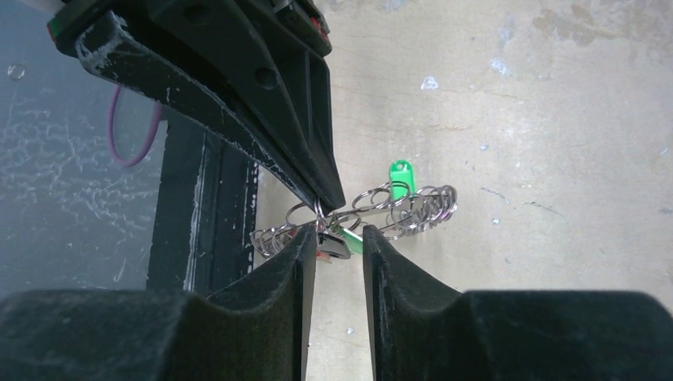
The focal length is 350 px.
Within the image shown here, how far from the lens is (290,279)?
0.287 feet

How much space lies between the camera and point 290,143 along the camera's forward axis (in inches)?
5.90

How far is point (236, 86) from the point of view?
13.0 centimetres

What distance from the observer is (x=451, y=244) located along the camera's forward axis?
1.022ft

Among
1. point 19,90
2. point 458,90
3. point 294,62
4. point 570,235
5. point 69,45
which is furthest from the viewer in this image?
point 19,90

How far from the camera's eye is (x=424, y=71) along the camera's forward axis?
0.352 m

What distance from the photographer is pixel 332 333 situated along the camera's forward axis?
1.025 feet

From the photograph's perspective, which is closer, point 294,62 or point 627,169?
point 294,62

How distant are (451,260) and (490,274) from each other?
3.4cm

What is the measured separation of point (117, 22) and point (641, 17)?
434 millimetres

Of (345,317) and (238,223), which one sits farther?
(238,223)

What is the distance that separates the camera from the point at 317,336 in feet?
1.030

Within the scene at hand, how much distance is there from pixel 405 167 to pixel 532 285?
150 mm

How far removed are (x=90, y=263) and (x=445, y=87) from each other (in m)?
0.412

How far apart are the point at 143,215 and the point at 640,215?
47.1 centimetres

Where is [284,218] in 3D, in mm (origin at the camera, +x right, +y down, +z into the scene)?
(-58, 22, 344)

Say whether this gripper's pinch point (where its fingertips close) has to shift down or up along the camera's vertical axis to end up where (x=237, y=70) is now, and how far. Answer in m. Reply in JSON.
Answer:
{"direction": "up", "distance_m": 0.061}

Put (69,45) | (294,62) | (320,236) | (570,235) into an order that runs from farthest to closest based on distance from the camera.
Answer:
(570,235), (320,236), (294,62), (69,45)

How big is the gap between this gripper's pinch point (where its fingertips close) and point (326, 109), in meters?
0.070

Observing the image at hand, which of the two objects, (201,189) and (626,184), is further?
(201,189)

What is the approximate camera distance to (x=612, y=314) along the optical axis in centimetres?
3.3

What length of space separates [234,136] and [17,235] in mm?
406

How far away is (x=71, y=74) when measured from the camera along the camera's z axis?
0.424 meters

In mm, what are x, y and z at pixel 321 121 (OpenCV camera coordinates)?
(-11, -40, 184)

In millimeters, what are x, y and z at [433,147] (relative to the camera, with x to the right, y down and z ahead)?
(88, -47, 334)

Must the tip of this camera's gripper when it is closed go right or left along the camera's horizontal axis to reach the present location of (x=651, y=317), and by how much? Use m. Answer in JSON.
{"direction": "right", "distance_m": 0.032}

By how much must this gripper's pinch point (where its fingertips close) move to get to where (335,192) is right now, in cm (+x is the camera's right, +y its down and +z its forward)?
(-0.2, -1.7, 2.3)
